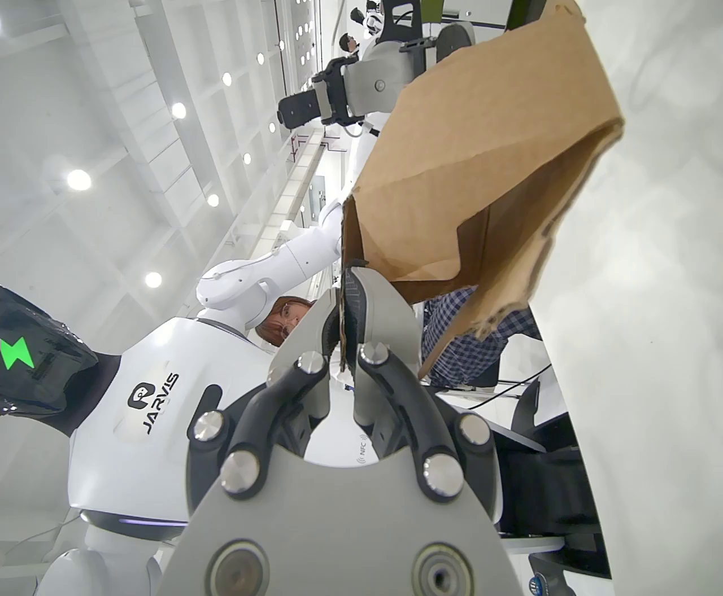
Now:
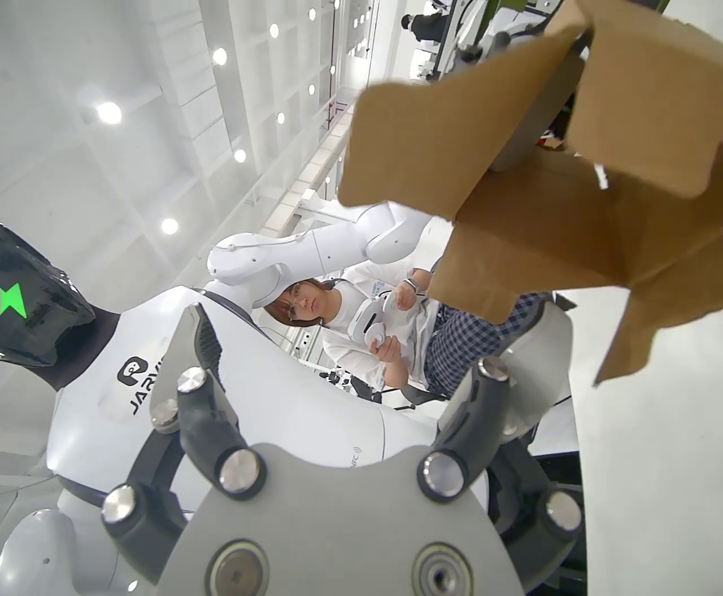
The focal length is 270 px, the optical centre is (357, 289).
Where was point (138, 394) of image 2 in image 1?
[149, 414]
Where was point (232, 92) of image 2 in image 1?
[196, 142]
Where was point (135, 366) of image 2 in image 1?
[143, 390]
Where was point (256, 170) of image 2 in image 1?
[231, 211]
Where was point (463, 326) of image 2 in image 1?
[447, 313]
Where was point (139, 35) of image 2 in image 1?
[98, 102]
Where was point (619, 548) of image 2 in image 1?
[615, 467]
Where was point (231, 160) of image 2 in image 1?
[205, 206]
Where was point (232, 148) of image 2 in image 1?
[204, 194]
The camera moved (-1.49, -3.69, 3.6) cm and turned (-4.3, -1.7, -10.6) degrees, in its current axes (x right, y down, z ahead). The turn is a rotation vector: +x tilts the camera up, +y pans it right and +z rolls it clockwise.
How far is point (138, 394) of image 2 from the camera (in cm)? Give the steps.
In image 1: (149, 414)
Lens distortion: too large to triangulate
Depth by eye: about 28.1 cm
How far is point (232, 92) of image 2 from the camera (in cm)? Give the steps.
In image 1: (196, 142)
Lens distortion: too large to triangulate
Depth by eye: about 410.6 cm
